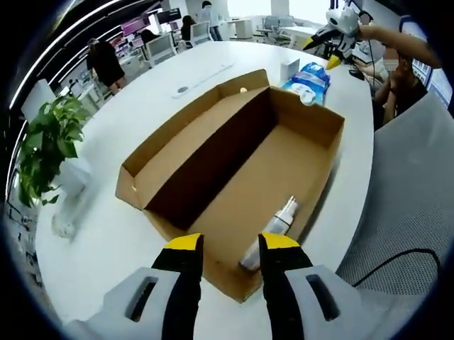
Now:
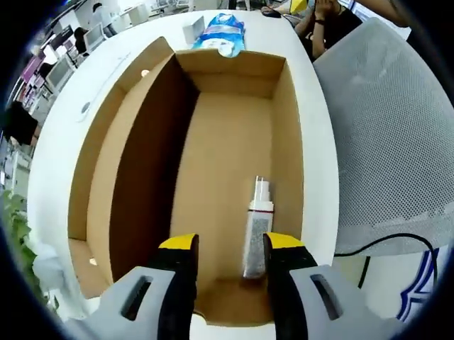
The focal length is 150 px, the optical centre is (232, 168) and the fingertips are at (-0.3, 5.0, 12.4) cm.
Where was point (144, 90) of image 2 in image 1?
[239, 104]
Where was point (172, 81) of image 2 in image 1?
[261, 107]
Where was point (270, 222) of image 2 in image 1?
[284, 231]
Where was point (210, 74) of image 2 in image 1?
[289, 112]
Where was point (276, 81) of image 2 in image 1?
[334, 136]
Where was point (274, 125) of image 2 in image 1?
[321, 169]
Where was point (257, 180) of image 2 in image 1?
[291, 199]
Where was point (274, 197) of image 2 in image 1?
[296, 216]
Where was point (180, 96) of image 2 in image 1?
[262, 120]
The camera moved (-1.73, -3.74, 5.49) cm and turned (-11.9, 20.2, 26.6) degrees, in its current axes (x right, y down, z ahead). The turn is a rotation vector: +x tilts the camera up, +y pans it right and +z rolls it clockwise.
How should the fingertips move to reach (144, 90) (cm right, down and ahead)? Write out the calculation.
In image 1: (239, 104)
Lens distortion: too large to triangulate
Depth ~ 13.5 cm
Right of the camera ~ -10.3 cm
Down from the camera ~ -9.1 cm
From the fingertips = (right, down, depth) - fingertips = (-10.3, -9.1, 13.5) - (-0.3, 5.0, 12.4) = (-10.0, -14.1, 1.1) cm
Between the fingers? no
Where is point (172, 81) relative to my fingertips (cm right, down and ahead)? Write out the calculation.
In image 1: (261, 107)
Lens distortion: too large to triangulate
Depth ~ 16.6 cm
Right of the camera ~ -8.0 cm
Down from the camera ~ -11.7 cm
From the fingertips = (right, down, depth) - fingertips = (-8.0, -11.7, 16.6) - (-0.3, 5.0, 12.4) = (-7.7, -16.7, 4.2) cm
Between the fingers? no
